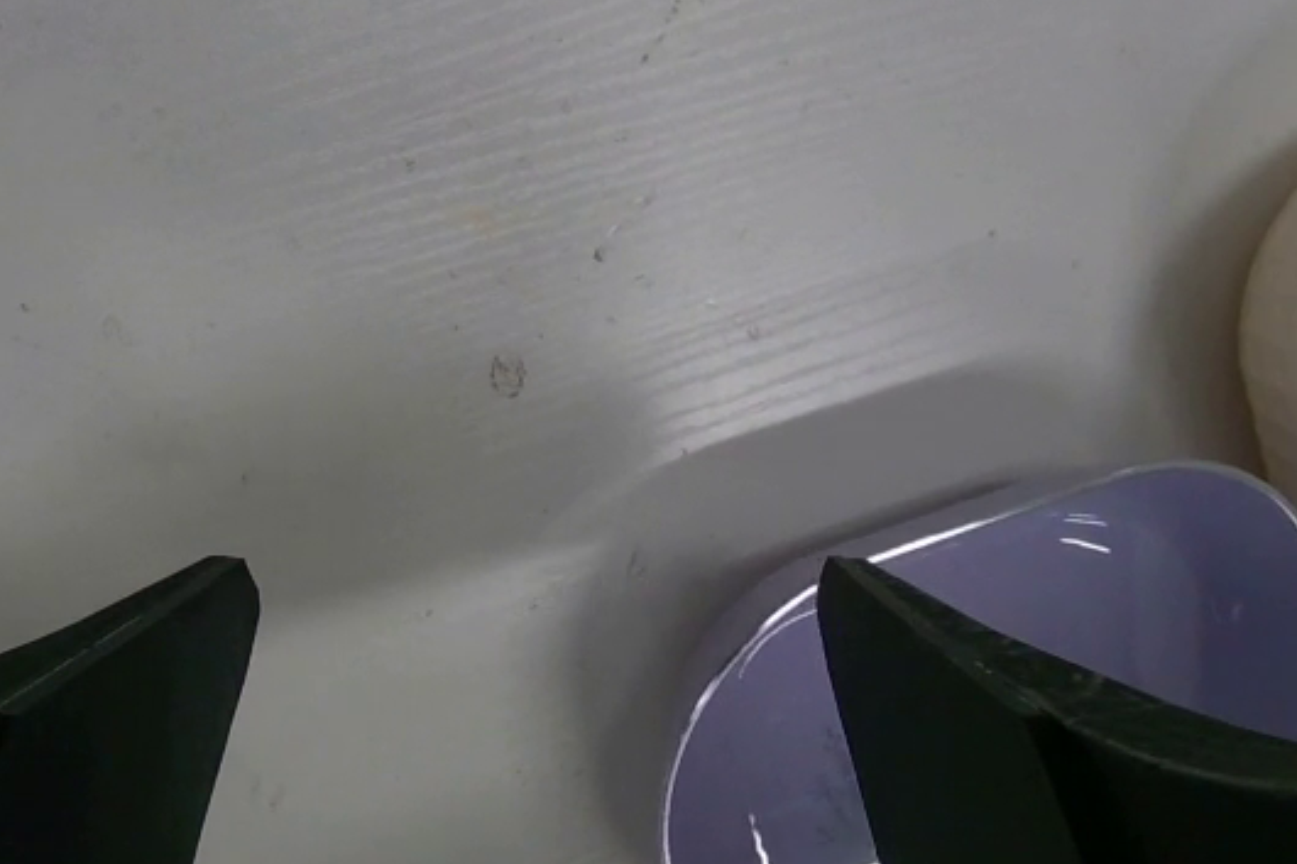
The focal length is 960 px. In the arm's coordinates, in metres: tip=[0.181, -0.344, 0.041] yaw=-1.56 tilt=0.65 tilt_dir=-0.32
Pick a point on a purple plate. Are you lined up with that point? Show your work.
Purple plate: pixel (1175, 581)
Where the gripper would land if lowered vertically: (499, 517)
Gap right in the picture ≈ 0.152 m
Gap up in the picture ≈ -0.027 m
Picture right, in the arm's axes = (cos(yaw), sin(yaw)) = (cos(-1.56), sin(-1.56)) = (0.011, -1.000)
Picture up, in the arm's axes = (-sin(yaw), cos(yaw)) = (1.000, 0.011)
Move = gap right × picture right + gap up × picture up = 0.152 × (0.011, -1.000) + (-0.027) × (1.000, 0.011) = (-0.025, -0.152) m
Target = tip + move = (0.181, -0.344) + (-0.025, -0.152) = (0.156, -0.496) m
Length of the move = √((-0.025)² + (-0.152)²) = 0.154 m
Lined up (within 0.02 m)? 0.154 ≥ 0.02, so no
